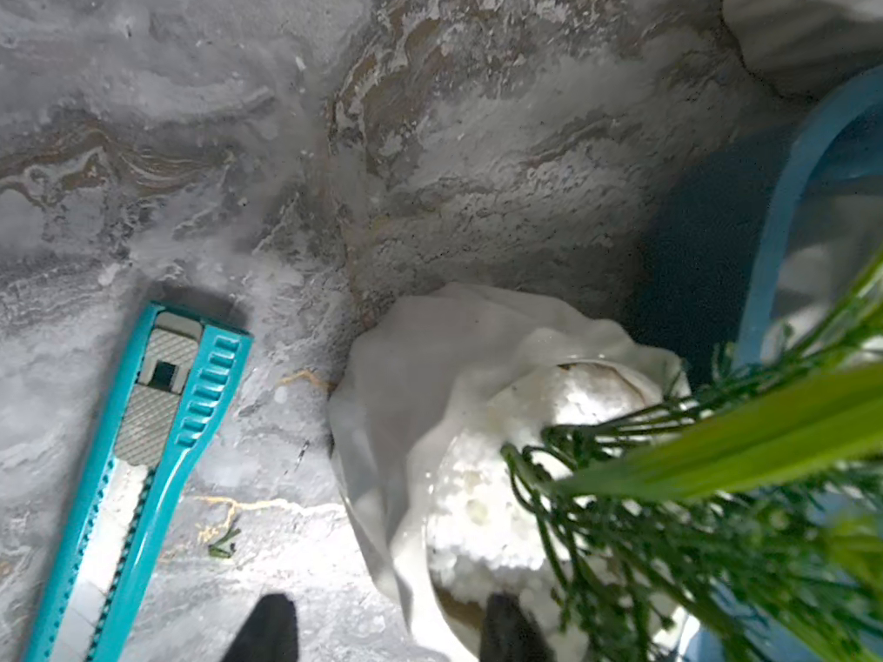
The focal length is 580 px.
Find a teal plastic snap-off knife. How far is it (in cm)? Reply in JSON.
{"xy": [186, 357], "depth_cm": 16.8}
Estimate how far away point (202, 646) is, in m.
0.194
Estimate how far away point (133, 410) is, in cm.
16.8
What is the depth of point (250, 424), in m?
0.190
